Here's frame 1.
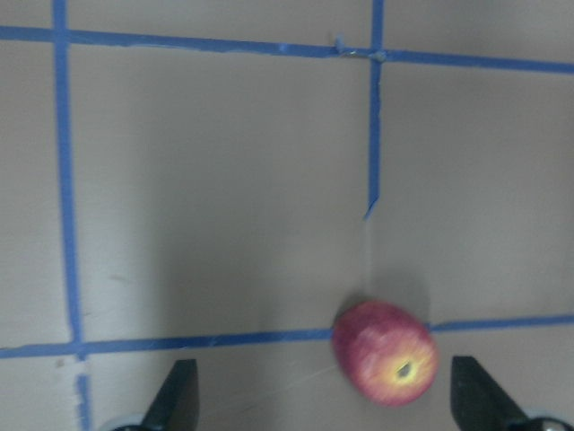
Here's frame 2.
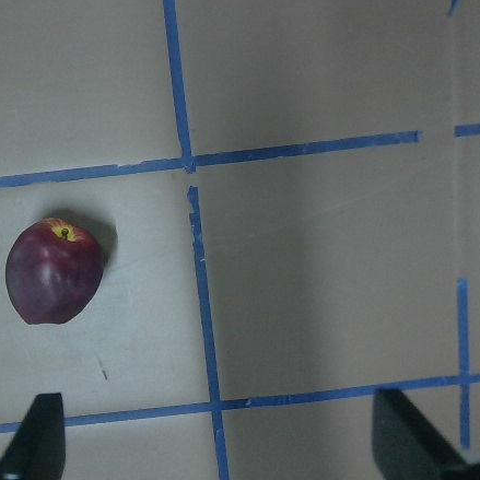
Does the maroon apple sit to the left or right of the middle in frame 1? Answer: right
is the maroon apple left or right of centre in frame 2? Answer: left
